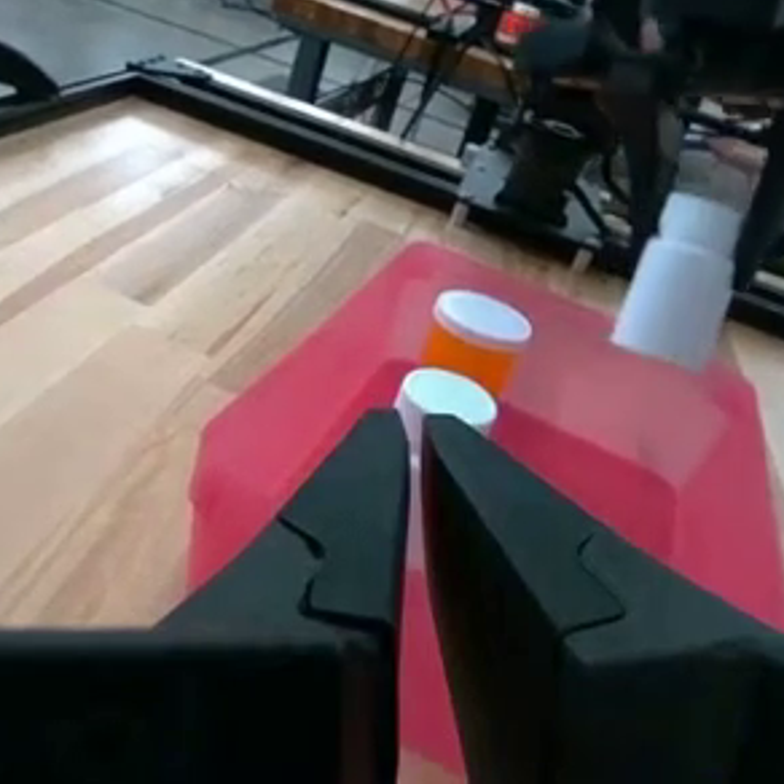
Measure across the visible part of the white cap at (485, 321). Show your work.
True size ~ 4.4 cm
Edge pixels: (438, 298), (524, 341)
Size in pixels = sqrt((524 - 438)**2 + (341 - 298)**2) = 96 px
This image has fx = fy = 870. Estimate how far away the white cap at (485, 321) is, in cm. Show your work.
Distance = focal length * true size / size in pixels = 870 * 4.4 / 96 = 39.9 cm
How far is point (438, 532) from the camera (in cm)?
9.1
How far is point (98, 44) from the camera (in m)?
3.513
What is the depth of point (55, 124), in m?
0.652
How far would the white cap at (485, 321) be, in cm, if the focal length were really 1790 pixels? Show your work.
Distance = focal length * true size / size in pixels = 1790 * 4.4 / 96 = 82.0 cm
